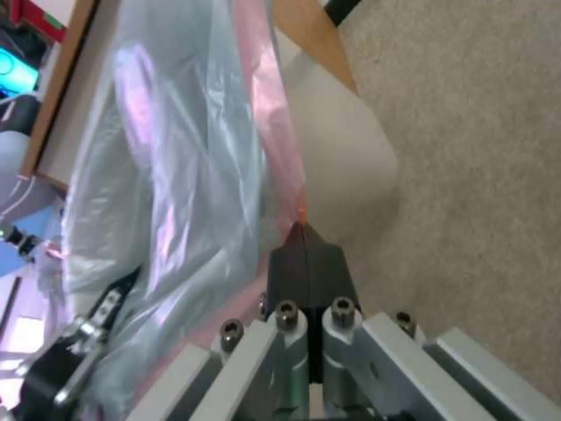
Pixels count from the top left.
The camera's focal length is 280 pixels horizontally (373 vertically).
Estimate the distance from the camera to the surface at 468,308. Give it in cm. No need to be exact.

38 cm

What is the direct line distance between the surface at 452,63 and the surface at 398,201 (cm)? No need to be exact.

20 cm

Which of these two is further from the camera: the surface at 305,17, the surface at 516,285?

the surface at 305,17

